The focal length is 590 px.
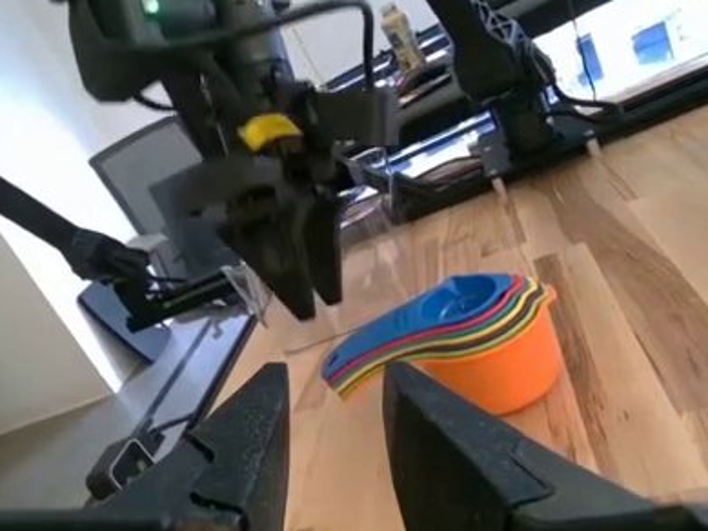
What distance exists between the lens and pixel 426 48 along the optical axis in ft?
4.922

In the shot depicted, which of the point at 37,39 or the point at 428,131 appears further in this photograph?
the point at 37,39

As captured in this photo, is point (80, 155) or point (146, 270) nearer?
point (146, 270)

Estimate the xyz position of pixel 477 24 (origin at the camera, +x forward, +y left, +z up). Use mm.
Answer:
(637, -125, 249)

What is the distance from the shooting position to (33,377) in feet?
10.249

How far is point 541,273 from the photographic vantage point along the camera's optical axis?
1.689 feet

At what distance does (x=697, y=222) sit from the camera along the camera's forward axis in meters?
0.479

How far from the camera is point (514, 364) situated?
1.153 feet

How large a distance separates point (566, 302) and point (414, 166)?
55.1 cm

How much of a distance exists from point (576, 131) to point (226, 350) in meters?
0.478

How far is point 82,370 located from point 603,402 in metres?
3.228

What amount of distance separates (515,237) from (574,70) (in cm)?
52.3

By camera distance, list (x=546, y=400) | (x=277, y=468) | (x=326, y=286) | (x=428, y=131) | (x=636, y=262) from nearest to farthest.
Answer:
(x=277, y=468) < (x=546, y=400) < (x=326, y=286) < (x=636, y=262) < (x=428, y=131)

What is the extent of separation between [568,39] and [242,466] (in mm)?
1115

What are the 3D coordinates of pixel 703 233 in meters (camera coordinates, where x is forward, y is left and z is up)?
(0.462, -0.253, 0.023)

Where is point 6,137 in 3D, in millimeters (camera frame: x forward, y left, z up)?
(2961, 1842, 683)

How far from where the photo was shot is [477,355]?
0.342 metres

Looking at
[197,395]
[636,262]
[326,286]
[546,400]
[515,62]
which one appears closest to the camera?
[546,400]

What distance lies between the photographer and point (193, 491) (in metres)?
0.059

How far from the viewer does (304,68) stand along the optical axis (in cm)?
341.8

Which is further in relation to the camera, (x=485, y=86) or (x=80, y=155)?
(x=80, y=155)

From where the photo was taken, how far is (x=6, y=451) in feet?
10.208

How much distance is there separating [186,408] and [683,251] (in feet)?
1.483
